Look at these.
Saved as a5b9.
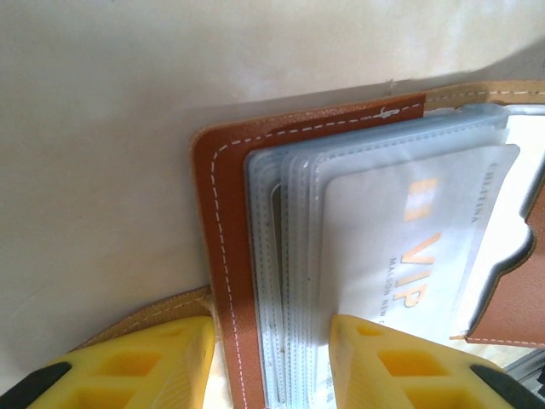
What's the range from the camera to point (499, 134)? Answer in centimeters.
About 7.6 cm.
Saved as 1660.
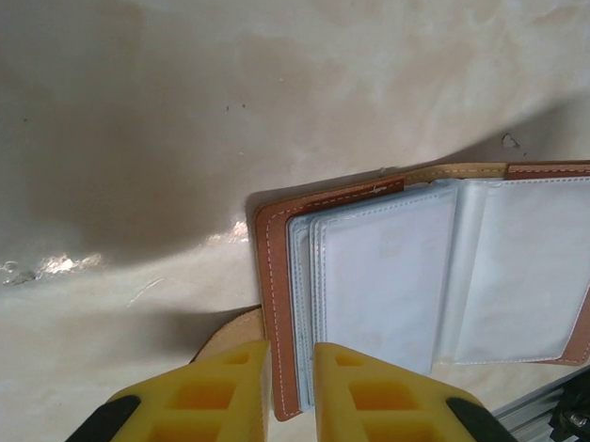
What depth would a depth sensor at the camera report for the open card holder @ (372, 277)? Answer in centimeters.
About 13.6 cm.
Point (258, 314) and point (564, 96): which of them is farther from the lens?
Point (564, 96).
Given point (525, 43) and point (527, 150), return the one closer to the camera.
Point (525, 43).
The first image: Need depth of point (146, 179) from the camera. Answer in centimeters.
About 6.5 cm.
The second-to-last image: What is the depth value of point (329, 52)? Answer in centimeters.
About 6.8 cm.
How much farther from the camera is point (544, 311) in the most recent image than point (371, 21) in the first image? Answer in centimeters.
9.7 cm.
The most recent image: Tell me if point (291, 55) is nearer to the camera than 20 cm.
Yes.
